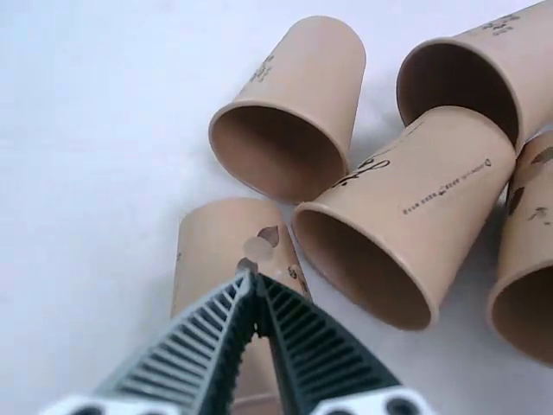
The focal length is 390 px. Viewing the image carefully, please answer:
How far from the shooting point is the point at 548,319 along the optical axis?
0.166 m

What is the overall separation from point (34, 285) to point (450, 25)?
0.310 m

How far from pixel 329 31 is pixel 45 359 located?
231 mm

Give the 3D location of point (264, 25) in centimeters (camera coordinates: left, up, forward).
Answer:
(0.9, 13.5, 29.0)

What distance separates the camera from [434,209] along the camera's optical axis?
14.3 cm

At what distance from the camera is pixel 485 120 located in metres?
0.167

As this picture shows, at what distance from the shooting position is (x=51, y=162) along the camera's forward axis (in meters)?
0.266

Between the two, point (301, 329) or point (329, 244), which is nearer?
point (301, 329)

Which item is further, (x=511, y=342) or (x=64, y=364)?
(x=64, y=364)

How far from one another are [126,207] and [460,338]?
19.7 centimetres

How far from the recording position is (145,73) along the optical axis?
288mm

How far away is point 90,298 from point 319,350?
16.9cm

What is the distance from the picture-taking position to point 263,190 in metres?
0.227

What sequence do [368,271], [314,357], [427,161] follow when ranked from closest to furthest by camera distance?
[314,357] < [427,161] < [368,271]

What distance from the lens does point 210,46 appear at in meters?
0.290

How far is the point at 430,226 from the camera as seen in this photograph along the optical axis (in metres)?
0.140

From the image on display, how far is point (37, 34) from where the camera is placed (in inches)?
12.95

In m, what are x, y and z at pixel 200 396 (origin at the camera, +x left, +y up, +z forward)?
(0.016, -0.039, 0.081)

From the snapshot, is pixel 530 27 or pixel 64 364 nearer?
pixel 530 27

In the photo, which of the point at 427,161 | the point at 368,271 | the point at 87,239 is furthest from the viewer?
the point at 87,239

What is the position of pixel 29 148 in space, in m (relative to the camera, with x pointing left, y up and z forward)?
(0.174, 0.042, 0.275)

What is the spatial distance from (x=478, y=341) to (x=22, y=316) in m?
0.240

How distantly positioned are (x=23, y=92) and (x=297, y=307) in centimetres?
30.1
